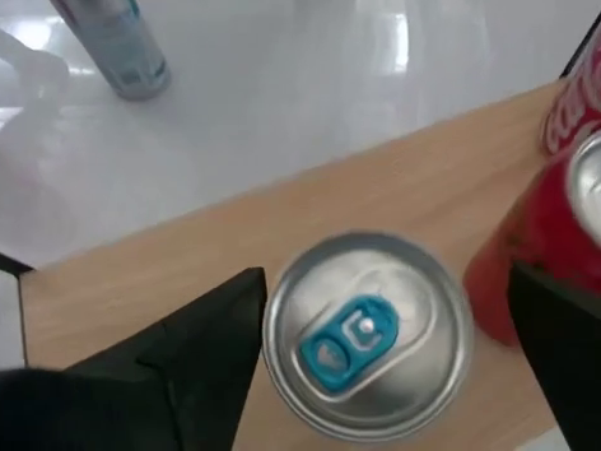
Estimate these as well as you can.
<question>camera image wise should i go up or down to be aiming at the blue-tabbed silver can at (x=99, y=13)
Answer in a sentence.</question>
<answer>Camera frame says up.</answer>
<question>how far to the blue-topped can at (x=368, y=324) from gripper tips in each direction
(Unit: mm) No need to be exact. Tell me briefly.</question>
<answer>Should be 5 mm left, 4 mm down and 9 mm back.</answer>
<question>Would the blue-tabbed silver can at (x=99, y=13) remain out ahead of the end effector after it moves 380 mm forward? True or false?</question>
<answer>False</answer>
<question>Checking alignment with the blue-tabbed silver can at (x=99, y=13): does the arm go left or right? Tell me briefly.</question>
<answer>left</answer>
